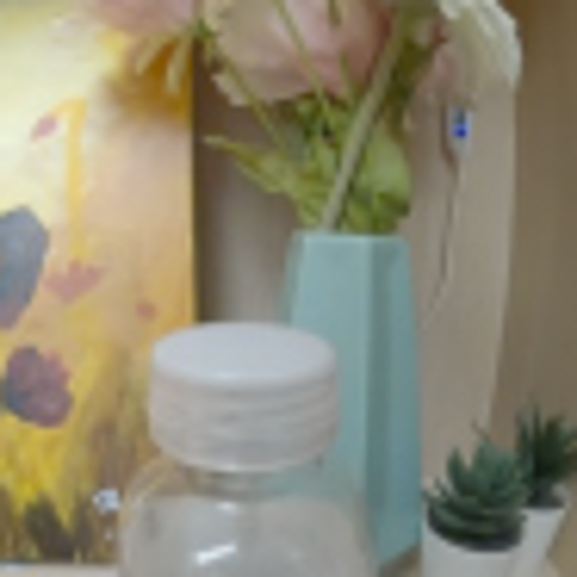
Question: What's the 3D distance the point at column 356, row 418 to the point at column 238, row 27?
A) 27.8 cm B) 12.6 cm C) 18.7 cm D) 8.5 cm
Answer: C) 18.7 cm

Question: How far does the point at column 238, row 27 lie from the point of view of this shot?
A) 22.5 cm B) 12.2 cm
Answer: A) 22.5 cm

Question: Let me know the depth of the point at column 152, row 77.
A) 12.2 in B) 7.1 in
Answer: A) 12.2 in

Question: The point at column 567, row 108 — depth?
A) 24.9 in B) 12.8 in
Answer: B) 12.8 in

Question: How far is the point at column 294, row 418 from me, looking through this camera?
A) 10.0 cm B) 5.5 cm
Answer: A) 10.0 cm

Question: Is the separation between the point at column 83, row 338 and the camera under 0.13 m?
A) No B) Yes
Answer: A) No

